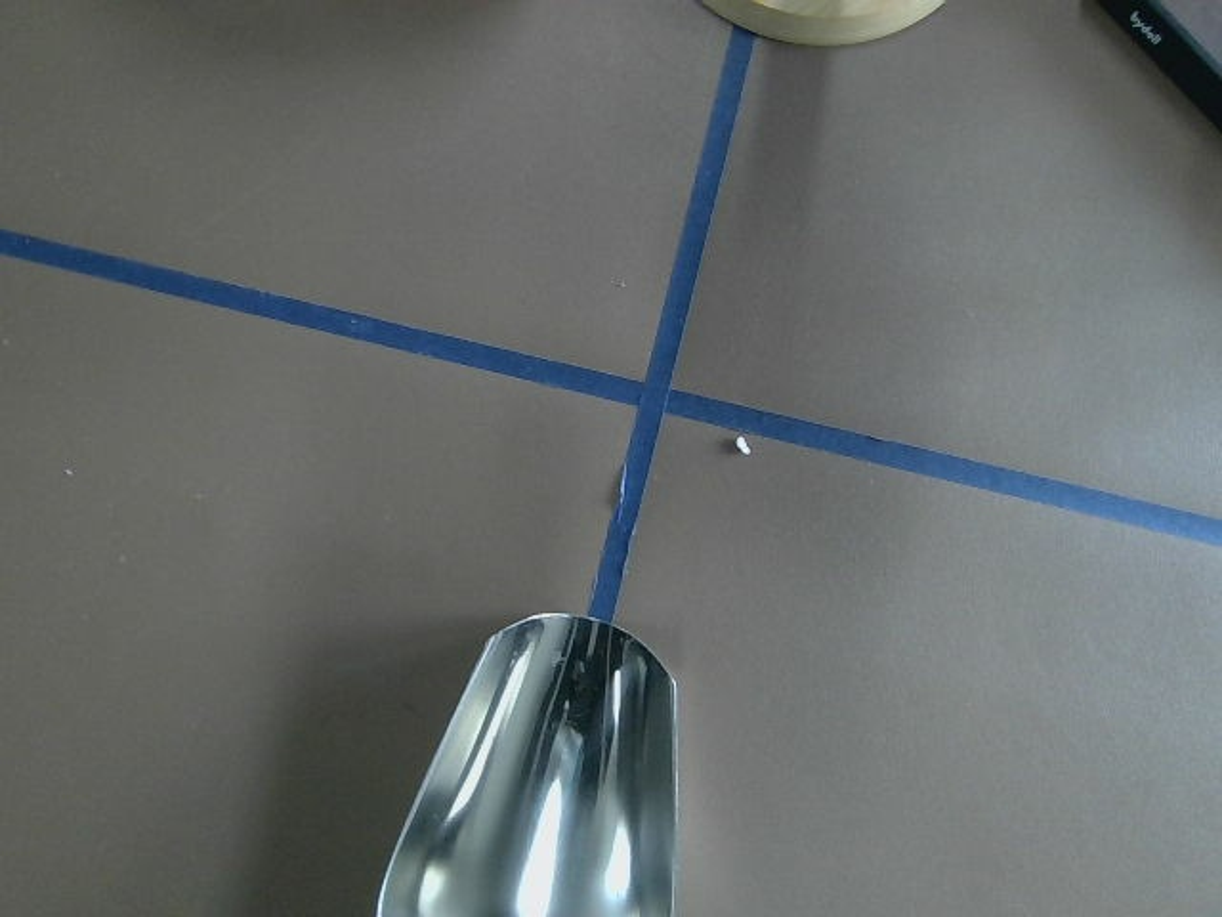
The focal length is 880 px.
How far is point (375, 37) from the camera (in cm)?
36.2
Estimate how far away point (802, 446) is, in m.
0.345
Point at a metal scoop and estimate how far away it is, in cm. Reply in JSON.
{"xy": [541, 816], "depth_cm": 30.9}
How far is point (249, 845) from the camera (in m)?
0.328
